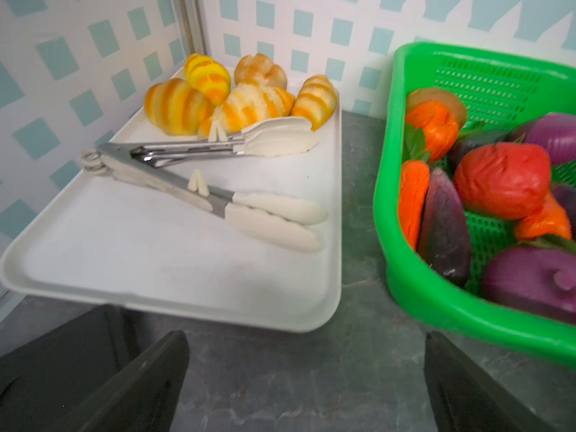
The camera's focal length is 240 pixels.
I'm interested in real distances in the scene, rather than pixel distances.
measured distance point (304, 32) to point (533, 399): 18.4 inches
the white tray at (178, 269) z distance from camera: 8.4 inches
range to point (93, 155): 10.1 inches
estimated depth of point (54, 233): 8.9 inches
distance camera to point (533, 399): 6.8 inches
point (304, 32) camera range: 14.5 inches
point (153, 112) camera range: 12.0 inches
